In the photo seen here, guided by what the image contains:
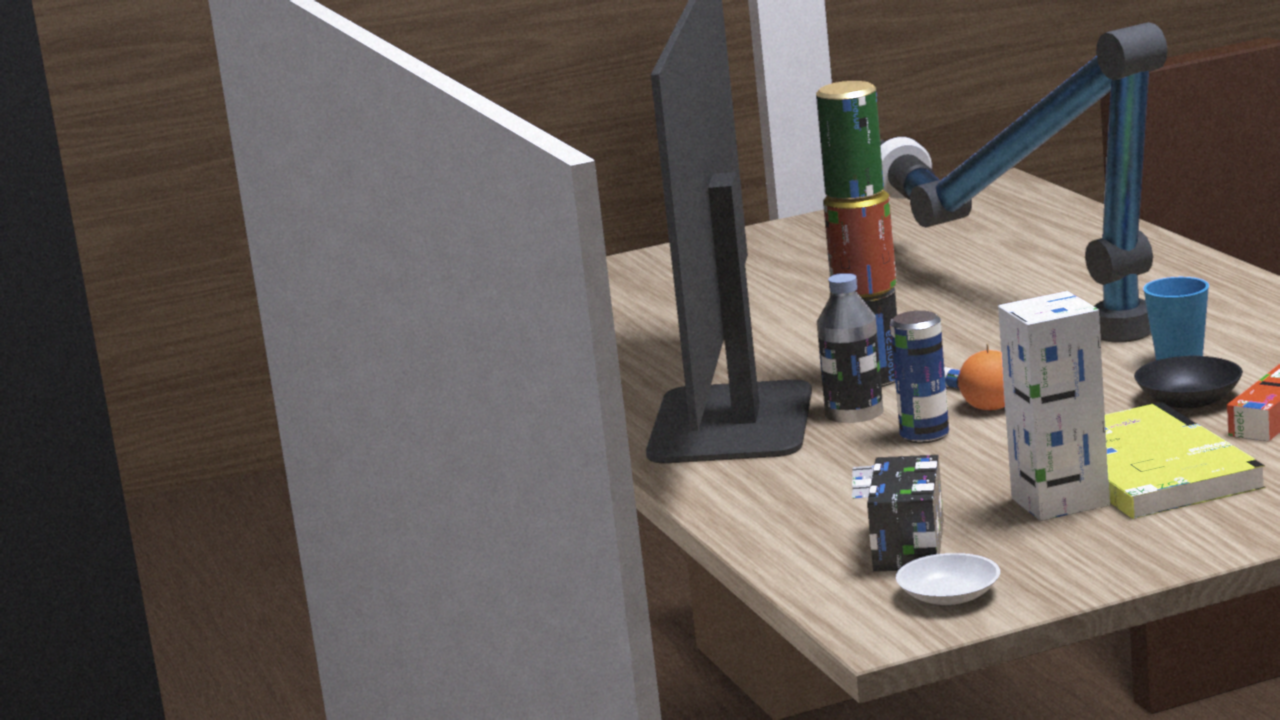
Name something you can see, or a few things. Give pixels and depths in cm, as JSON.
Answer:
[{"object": "bowl", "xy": [1188, 380], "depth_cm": 288.7}, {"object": "book", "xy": [1171, 462], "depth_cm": 263.0}]

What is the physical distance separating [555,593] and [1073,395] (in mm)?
549

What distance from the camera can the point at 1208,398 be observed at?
280.3cm

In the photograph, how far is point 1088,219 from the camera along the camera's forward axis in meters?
3.527

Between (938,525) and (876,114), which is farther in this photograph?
(876,114)

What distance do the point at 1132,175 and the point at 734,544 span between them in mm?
704

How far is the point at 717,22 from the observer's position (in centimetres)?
302.0

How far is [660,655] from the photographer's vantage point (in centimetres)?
456.5

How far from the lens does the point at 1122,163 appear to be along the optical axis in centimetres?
297.5

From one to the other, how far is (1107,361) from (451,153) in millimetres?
935

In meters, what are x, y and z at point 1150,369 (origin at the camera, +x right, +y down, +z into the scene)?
(0.555, 0.010, 2.886)

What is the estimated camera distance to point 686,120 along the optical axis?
2694 millimetres

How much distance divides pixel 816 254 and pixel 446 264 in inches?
42.81

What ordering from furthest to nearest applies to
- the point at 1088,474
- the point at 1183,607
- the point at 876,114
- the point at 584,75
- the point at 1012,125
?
the point at 584,75, the point at 1012,125, the point at 876,114, the point at 1088,474, the point at 1183,607

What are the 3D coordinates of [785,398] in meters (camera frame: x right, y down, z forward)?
(0.163, 0.043, 2.970)

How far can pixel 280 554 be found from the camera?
204.39 inches

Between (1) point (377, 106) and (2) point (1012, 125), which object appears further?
(2) point (1012, 125)

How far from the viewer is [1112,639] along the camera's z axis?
4.429 m
